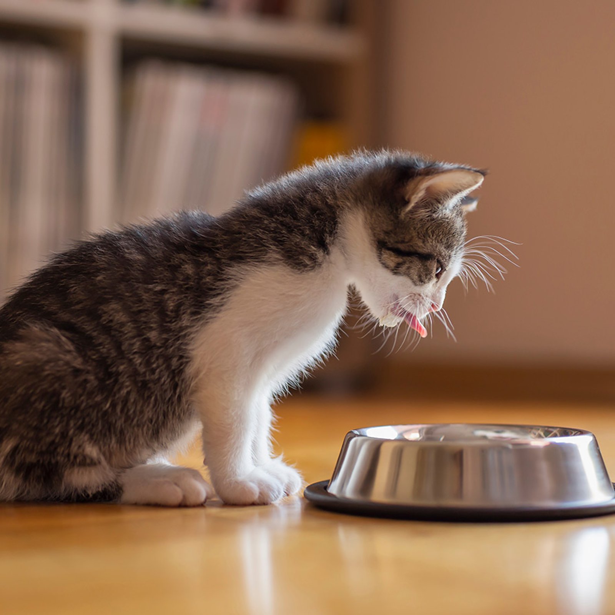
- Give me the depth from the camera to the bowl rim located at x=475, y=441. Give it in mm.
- approx. 752 mm
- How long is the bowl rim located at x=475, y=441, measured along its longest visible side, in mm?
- approx. 130 mm
